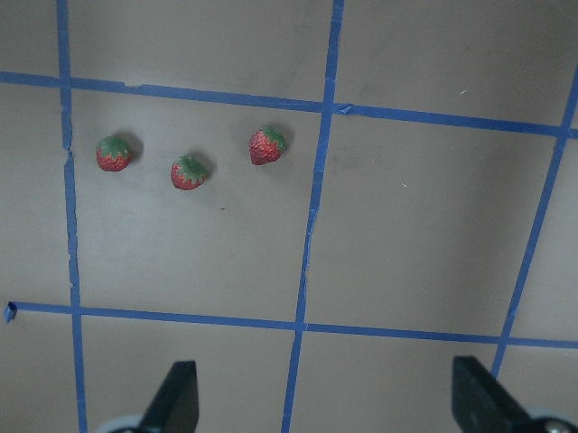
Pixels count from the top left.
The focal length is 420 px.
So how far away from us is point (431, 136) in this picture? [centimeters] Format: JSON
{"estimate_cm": 40.6}
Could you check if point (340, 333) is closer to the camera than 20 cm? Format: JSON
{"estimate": false}
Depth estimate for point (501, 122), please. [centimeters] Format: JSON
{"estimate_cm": 40.3}
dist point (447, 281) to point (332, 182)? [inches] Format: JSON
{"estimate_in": 6.6}
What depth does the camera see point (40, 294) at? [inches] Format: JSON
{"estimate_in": 17.3}
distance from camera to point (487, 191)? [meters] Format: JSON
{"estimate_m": 0.423}
